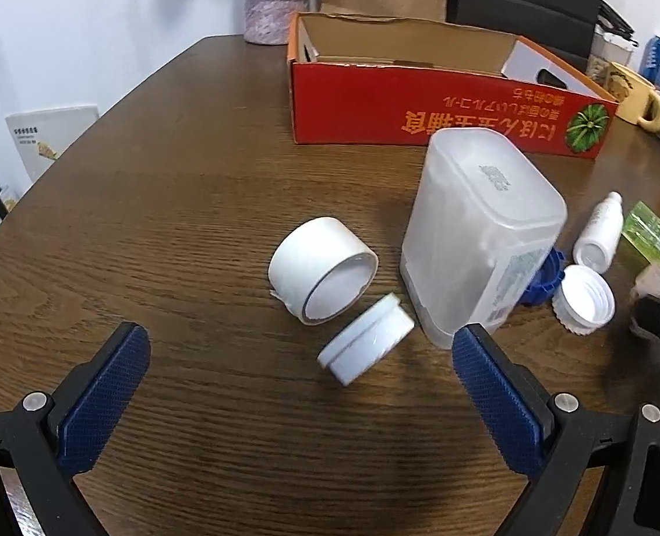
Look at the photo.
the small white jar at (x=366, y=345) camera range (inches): 5
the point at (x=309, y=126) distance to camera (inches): 10
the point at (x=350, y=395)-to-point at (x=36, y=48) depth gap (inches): 15
